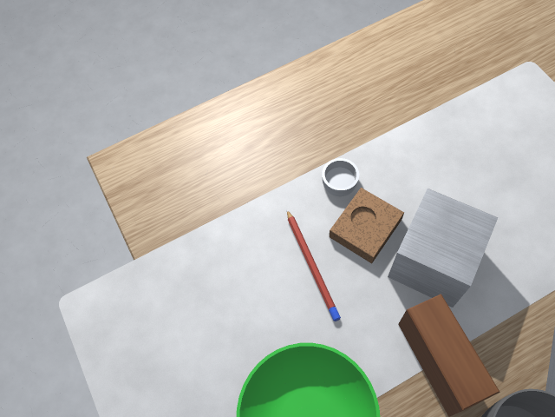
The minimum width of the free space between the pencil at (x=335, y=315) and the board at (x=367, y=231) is 2.5 cm.
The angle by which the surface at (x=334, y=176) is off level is 0°.
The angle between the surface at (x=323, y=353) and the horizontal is 64°.
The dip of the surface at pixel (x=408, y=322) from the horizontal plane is 89°.
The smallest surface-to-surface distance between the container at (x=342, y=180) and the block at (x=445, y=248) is 7.1 cm.
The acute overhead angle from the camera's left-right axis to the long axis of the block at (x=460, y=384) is 67°.
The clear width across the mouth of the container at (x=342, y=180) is 3.4 cm.
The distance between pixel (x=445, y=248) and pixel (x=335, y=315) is 12.4 cm.
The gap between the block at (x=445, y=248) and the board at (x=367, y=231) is 1.2 cm.
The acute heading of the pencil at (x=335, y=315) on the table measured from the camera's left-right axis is 68°.
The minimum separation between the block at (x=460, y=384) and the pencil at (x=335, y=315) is 5.6 cm.
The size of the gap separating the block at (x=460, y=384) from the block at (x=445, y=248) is 1.3 cm.
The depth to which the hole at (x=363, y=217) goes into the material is 0.5 cm.
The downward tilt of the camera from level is 63°.
